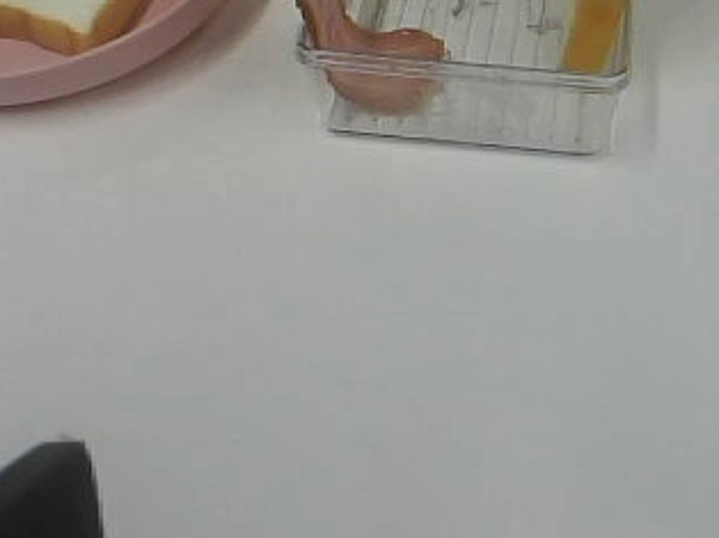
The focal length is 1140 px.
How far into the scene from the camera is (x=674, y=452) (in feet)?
1.257

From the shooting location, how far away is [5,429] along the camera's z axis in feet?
1.353

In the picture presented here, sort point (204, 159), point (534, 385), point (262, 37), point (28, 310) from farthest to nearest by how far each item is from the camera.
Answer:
point (262, 37)
point (204, 159)
point (28, 310)
point (534, 385)

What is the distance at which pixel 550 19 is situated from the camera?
522 millimetres

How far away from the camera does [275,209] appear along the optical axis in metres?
0.464

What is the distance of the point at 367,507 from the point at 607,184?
168 mm

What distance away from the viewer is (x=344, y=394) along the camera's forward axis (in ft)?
1.339

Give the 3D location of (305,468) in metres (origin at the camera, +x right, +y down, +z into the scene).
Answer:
(-0.017, 0.066, 0.392)

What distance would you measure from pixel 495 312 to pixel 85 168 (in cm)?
18.2

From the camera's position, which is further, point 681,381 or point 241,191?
point 241,191

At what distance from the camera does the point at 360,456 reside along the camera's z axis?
0.393 meters

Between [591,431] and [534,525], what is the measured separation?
40 millimetres

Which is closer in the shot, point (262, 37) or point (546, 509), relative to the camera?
point (546, 509)

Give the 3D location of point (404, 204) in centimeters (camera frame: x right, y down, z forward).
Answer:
(1.8, -2.6, 46.0)

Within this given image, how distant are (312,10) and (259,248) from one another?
0.097 m

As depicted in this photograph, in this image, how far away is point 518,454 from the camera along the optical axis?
1.273ft

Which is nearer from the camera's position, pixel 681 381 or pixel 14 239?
pixel 681 381

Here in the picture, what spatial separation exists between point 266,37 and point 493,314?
18.5cm

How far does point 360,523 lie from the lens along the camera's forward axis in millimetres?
379

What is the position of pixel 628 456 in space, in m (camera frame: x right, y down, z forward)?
(0.091, 0.064, 0.384)

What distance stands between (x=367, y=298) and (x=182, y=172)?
0.102 metres

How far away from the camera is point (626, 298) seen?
1.388ft

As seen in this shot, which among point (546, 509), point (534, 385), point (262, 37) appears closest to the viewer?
point (546, 509)
